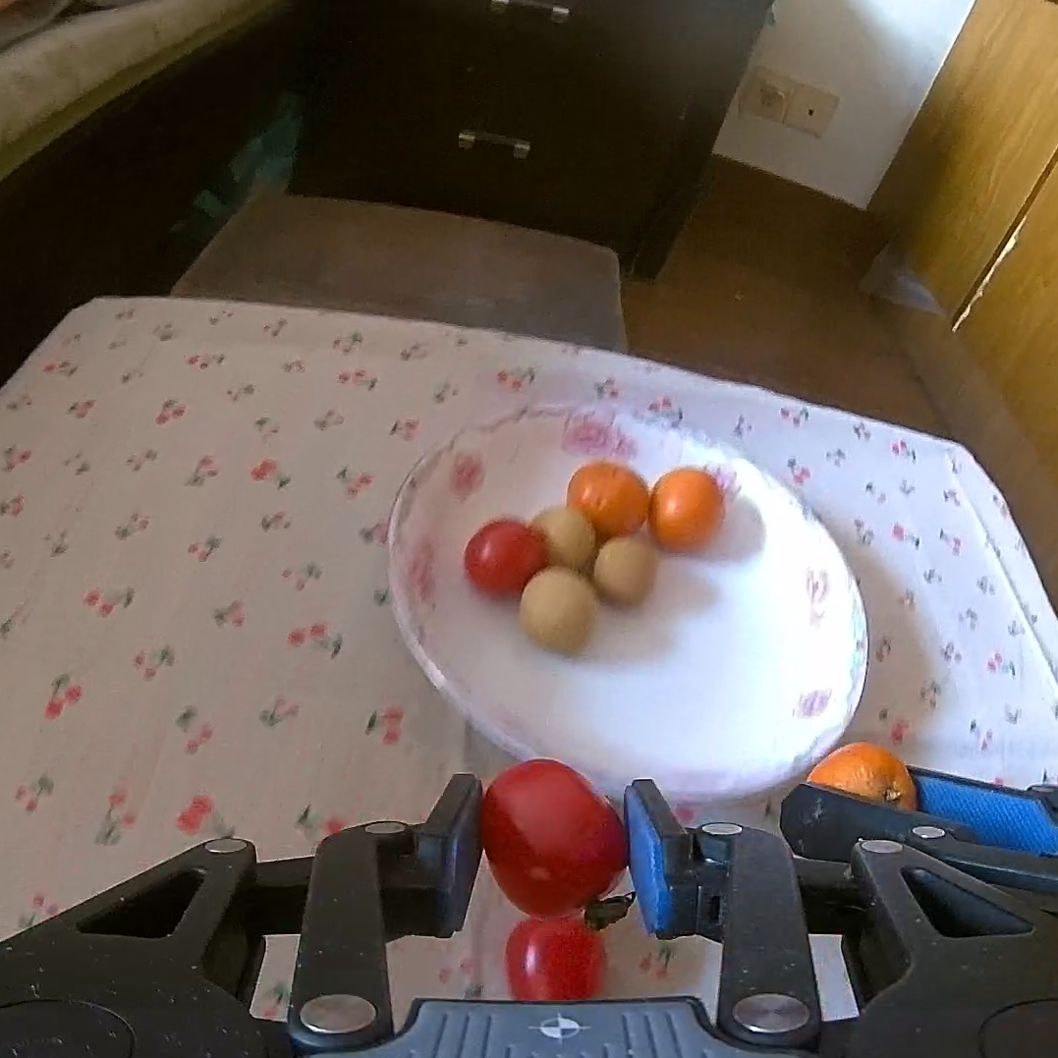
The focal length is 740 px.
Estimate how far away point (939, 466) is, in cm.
41.2
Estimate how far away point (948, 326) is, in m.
0.948
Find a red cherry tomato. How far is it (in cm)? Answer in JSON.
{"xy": [503, 554], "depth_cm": 25.6}
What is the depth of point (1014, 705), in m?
0.310
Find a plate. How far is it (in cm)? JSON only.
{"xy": [710, 692], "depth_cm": 27.0}
